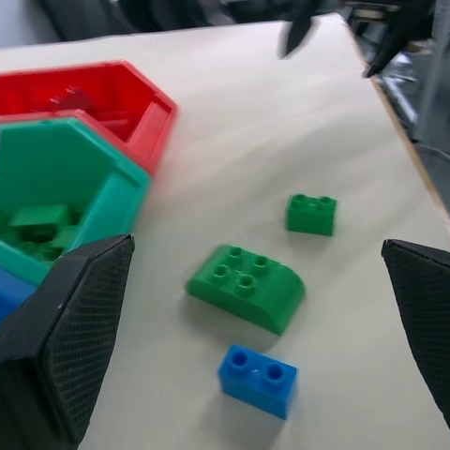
From the image, the width of the blue brick at [258, 378] is estimated at 3.2 centimetres.
